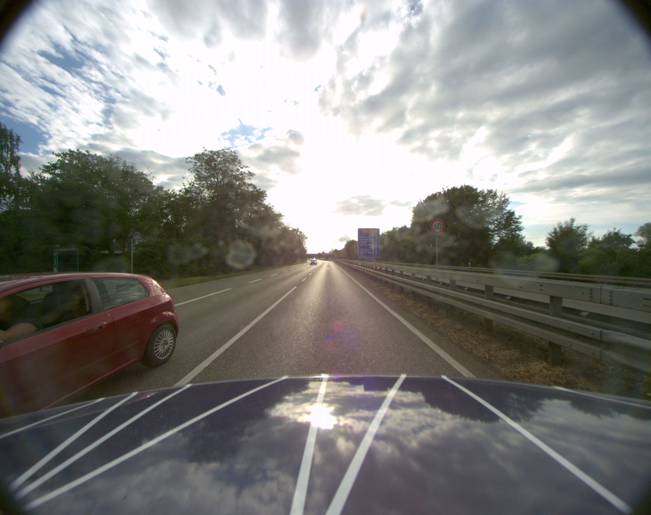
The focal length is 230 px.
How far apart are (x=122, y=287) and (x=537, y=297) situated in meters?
5.70

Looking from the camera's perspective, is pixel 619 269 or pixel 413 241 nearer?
pixel 619 269

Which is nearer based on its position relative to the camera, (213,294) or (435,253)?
(213,294)

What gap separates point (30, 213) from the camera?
870 inches

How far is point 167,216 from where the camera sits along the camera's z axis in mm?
48793

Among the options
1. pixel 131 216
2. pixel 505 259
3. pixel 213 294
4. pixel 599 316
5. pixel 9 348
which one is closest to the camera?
pixel 9 348

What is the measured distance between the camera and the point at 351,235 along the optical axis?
25741mm

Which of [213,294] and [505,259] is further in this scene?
[505,259]

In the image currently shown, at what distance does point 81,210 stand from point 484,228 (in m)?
48.3

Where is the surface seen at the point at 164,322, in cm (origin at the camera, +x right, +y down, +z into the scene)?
(-253, 96, 357)

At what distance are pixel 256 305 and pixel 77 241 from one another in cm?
2762

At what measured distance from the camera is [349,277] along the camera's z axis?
18.4 metres

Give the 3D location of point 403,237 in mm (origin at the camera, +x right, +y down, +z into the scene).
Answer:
(17587, -5224, 52004)

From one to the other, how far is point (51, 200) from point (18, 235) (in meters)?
4.57

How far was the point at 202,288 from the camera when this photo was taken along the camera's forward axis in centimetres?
1435

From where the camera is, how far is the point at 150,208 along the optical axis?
3401cm

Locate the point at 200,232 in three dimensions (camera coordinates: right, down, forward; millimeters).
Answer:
(-17006, -3696, 30785)

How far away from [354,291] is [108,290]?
368 inches

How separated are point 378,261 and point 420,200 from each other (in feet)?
116

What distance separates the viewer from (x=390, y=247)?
66.2m

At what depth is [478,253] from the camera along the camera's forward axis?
29344mm

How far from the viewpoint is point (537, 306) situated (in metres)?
3.12

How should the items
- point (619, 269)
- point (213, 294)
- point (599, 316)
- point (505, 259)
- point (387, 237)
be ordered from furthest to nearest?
1. point (387, 237)
2. point (505, 259)
3. point (619, 269)
4. point (213, 294)
5. point (599, 316)
